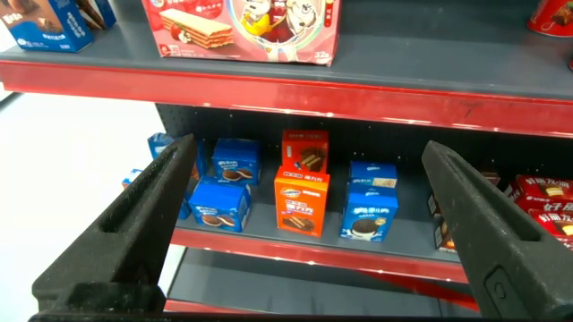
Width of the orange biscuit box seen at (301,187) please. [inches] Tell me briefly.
The orange biscuit box seen at (301,187) measures 4.0 inches across.

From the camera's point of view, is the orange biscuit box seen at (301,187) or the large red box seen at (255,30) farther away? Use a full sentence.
Measured from the camera, the farther of the large red box seen at (255,30) and the orange biscuit box seen at (301,187) is the orange biscuit box.

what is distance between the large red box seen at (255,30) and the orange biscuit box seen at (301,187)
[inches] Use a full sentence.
The distance separating the large red box seen at (255,30) and the orange biscuit box seen at (301,187) is roughly 12.1 inches.

